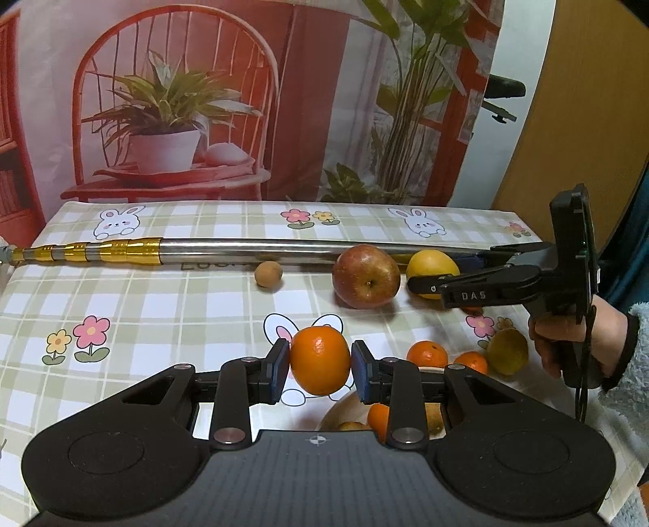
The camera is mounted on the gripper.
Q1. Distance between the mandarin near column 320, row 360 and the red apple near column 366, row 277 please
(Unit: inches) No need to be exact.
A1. ~5 in.

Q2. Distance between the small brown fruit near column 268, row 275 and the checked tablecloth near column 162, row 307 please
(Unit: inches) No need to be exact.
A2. ~4 in.

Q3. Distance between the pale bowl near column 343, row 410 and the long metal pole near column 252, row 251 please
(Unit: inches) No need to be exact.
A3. ~7 in.

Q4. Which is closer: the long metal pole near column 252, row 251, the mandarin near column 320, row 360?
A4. The mandarin.

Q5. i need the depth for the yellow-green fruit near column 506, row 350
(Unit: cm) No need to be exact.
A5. ~22 cm.

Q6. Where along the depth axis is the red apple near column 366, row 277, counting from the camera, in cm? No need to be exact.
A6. ~25 cm.

